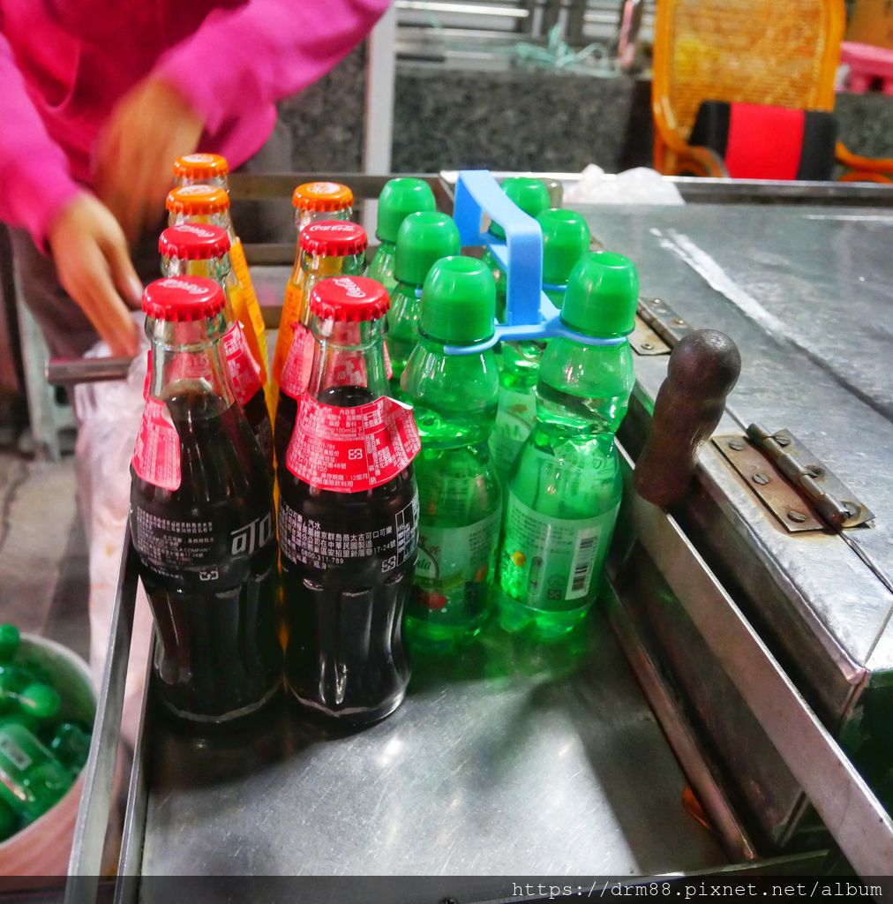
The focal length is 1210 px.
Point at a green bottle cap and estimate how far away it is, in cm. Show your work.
Position in the image: (458, 302)
Opposite edges: (455, 344), (461, 257)
Size in the image = sqrt((461 - 455)^2 + (344 - 257)^2) = 87 px
Real size: about 3.6 cm
Distance from the camera = focal length * real size / size in the image = 1210 * 3.6 / 87 = 50.1 cm
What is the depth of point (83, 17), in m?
0.783
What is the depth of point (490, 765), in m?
0.534
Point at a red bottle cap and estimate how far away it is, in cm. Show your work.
Position in the image: (183, 299)
Opposite edges: (143, 300), (222, 297)
Size in the image = sqrt((222 - 143)^2 + (300 - 297)^2) = 79 px
Real size: about 3.0 cm
Distance from the camera = focal length * real size / size in the image = 1210 * 3.0 / 79 = 45.9 cm
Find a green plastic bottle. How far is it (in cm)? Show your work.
Position in the image: (454, 455)
Opposite edges: (448, 644), (456, 257)
Size in the image = sqrt((456 - 448)^2 + (644 - 257)^2) = 387 px
Real size: about 17.5 cm
Distance from the camera = focal length * real size / size in the image = 1210 * 17.5 / 387 = 54.7 cm
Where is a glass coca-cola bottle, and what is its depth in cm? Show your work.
Position in the image: (348, 515)
Opposite edges: (348, 275), (348, 720)
Size in the image = 720 - 275 = 445 px
Real size: about 18.1 cm
Distance from the camera = focal length * real size / size in the image = 1210 * 18.1 / 445 = 49.2 cm
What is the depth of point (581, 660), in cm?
58.5
